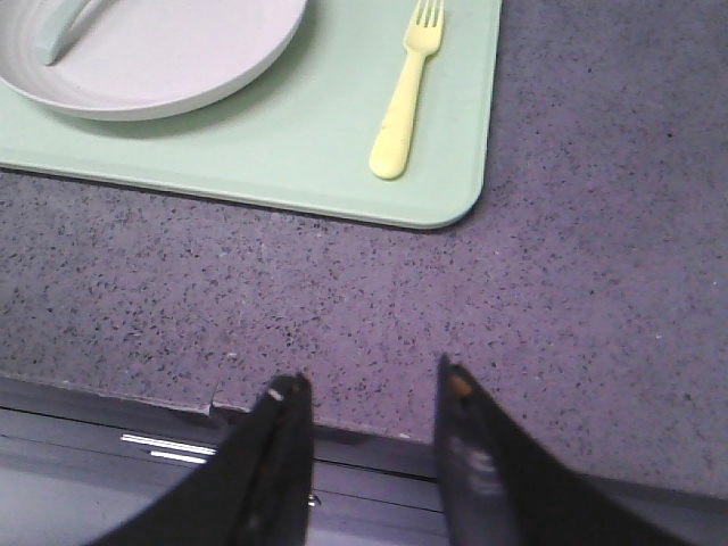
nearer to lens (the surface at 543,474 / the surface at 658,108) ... the surface at 543,474
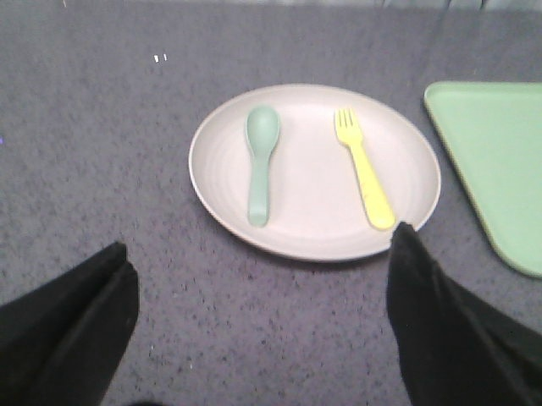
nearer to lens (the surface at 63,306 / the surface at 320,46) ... the surface at 63,306
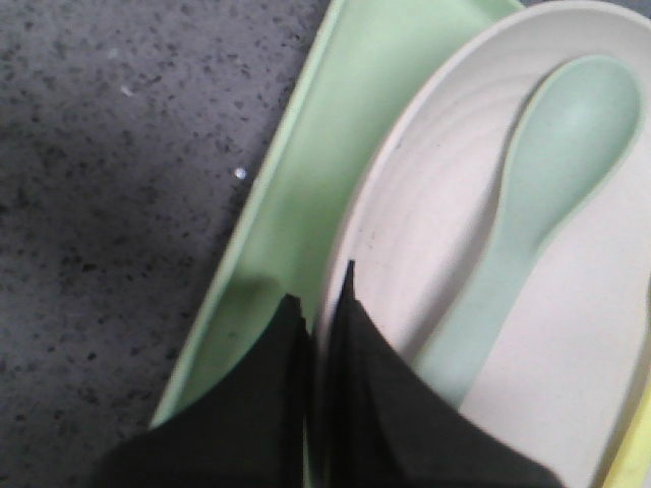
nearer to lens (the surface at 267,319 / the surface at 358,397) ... the surface at 358,397
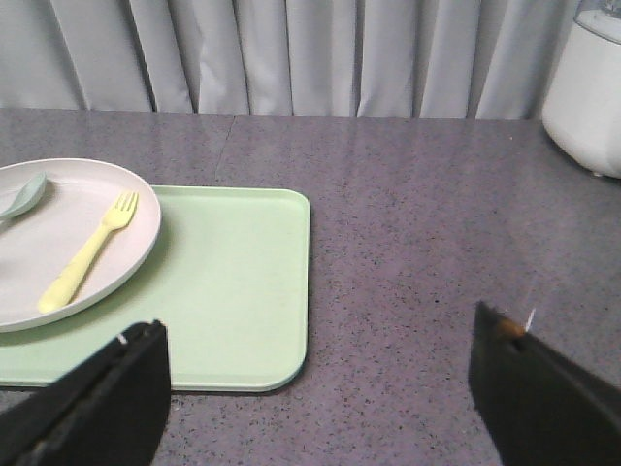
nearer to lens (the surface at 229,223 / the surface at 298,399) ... the surface at 298,399
